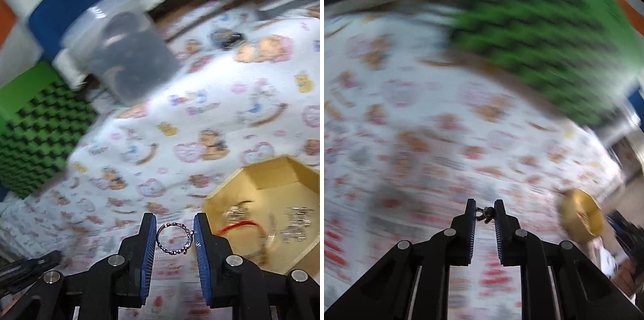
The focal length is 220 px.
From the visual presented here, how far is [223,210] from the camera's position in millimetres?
215

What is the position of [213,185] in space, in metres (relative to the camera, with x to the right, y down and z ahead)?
(0.061, 0.029, 0.239)

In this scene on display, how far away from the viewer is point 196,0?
231mm

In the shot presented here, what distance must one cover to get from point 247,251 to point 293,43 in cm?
17.9

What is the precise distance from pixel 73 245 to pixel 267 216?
377mm

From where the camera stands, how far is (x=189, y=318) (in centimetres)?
15.7

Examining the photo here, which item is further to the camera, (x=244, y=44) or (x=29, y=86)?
(x=29, y=86)

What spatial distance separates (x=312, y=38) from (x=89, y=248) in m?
0.417

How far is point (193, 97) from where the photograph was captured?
0.560 feet

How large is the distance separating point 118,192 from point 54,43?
208 millimetres

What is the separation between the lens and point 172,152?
0.730ft

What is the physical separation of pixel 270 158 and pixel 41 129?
262 mm

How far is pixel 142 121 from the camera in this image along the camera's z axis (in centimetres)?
20.2

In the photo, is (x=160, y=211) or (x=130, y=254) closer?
(x=130, y=254)

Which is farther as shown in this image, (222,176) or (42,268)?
(42,268)

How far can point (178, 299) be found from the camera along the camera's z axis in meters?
0.180

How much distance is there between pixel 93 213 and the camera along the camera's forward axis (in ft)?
1.116

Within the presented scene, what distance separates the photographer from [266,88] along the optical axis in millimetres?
147

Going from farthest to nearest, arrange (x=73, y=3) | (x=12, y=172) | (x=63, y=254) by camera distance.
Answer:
1. (x=63, y=254)
2. (x=12, y=172)
3. (x=73, y=3)

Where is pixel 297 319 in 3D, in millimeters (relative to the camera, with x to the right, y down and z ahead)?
(43, 52, 44)

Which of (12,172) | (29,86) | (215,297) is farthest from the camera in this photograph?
(12,172)

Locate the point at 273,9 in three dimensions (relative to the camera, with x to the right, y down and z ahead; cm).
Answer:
(9.9, -13.7, 13.8)

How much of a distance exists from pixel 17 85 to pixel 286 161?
0.322m
